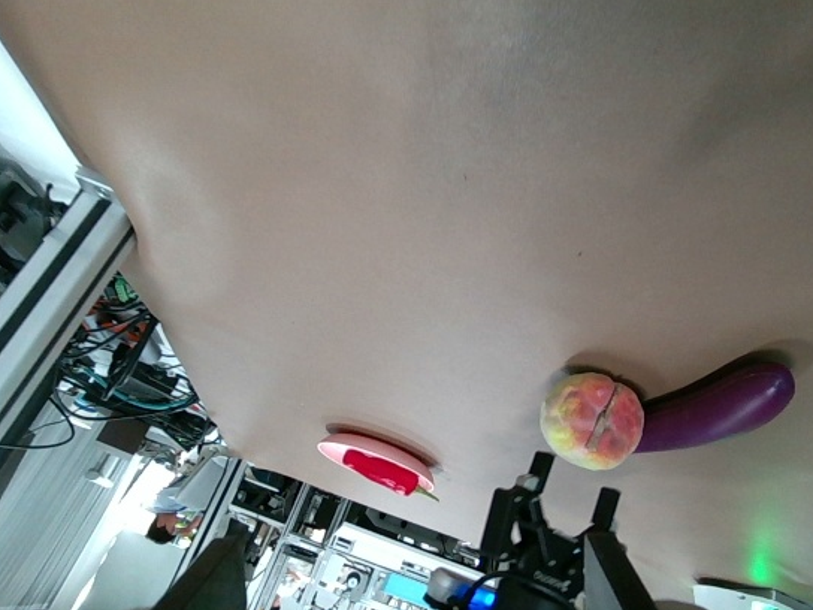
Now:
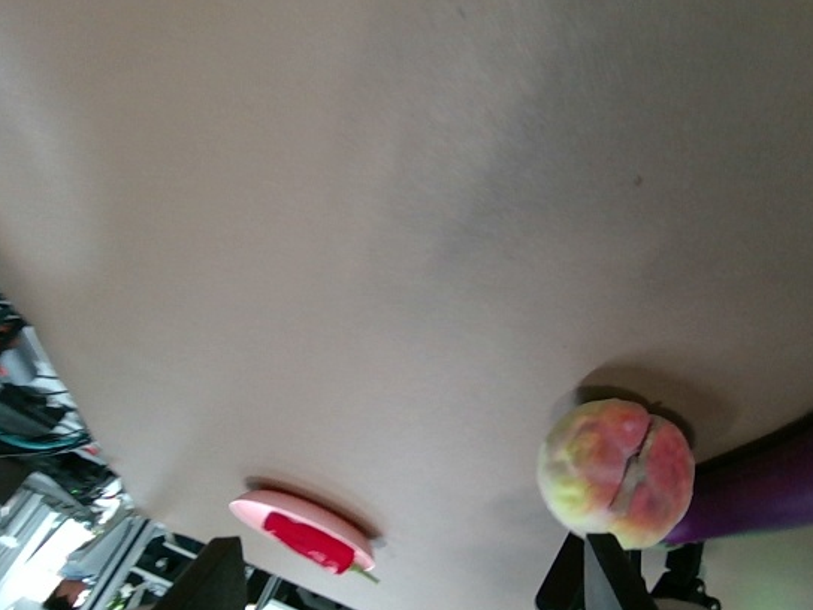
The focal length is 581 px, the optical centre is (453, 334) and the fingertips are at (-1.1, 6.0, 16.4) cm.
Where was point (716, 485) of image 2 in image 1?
[650, 420]
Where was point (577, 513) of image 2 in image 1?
[565, 449]
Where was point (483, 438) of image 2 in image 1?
[507, 395]
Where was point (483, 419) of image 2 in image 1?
[506, 383]
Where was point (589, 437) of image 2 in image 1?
[573, 401]
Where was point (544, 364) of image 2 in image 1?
[543, 348]
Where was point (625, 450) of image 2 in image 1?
[597, 408]
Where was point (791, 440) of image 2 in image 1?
[699, 396]
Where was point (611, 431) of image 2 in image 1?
[588, 396]
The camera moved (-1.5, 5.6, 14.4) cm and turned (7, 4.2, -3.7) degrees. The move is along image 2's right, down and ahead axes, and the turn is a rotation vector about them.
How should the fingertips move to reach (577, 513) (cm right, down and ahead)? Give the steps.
Match in image 1: (565, 449)
Lens distortion: small
With the camera's turn undone = (565, 449) rotated by (-7, -4.2, 3.7) degrees = (514, 529)
Parallax in x = 514 − 577 = -63 px
Pixels from centre = 514 − 453 = 61 px
Depth = (focal length × move right − pixels from centre × move ahead) / parallax = (581 × (-1.5) − 61 × 14.4) / (-63) = (-871.5 − 878.4) / (-63) = -1749.9 / (-63) = 27.8 cm
Right of the camera = (x − centre x) × depth / focal length = (577 − 453) × 27.8 / 581 = 5.9 cm
Down from the camera = (y − centre y) × depth / focal length = (513 − 334) × 27.8 / 581 = 8.6 cm
Offset = (right, down, depth) − fingertips = (5.9, 8.6, 27.8) − (-1.1, 6.0, 16.4) = (7.0, 2.6, 11.4) cm
Between the fingers? no
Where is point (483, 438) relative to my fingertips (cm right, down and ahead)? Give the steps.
Match in image 1: (507, 395)
Lens distortion: small
With the camera's turn undone = (507, 395) rotated by (-7, -4.2, 3.7) degrees = (458, 470)
Parallax in y = 470 − 438 = 32 px
Pixels from centre = 470 − 334 = 136 px
Depth = (focal length × move down − pixels from centre × move ahead) / parallax = (581 × 5.6 − 136 × 14.4) / 32 = (3253.6 − 1958.4) / 32 = 1295.2 / 32 = 40.5 cm
Right of the camera = (x − centre x) × depth / focal length = (483 − 453) × 40.5 / 581 = 2.1 cm
Down from the camera = (y − centre y) × depth / focal length = (438 − 334) × 40.5 / 581 = 7.2 cm
Offset = (right, down, depth) − fingertips = (2.1, 7.2, 40.5) − (-1.1, 6.0, 16.4) = (3.2, 1.2, 24.1) cm
Between the fingers? no
